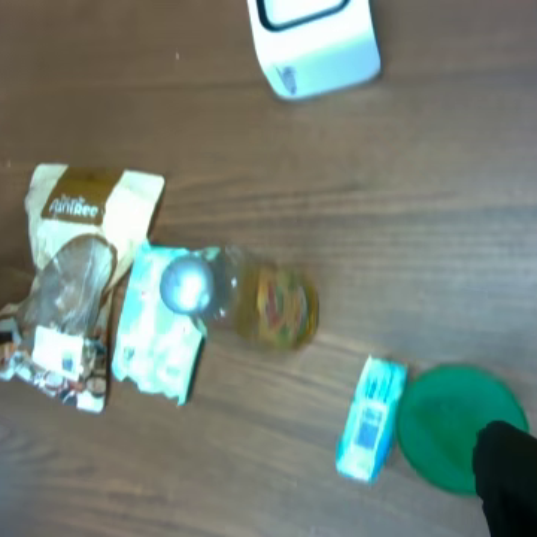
If a printer prints this photo starting from its bottom edge, which of the bottle at x=243, y=296 or the white scanner gets printed first?
Options: the white scanner | the bottle
Answer: the bottle
If you scatter-plot the objects' pixel coordinates on matplotlib's default y-up axes without inverting them, which of the bottle at x=243, y=296 or the white scanner is plotted lower?
Options: the bottle | the white scanner
Answer: the white scanner
Which gripper side, right or left, should face the white scanner for a sideways push, as the camera sees it?
Options: right | left
Answer: right
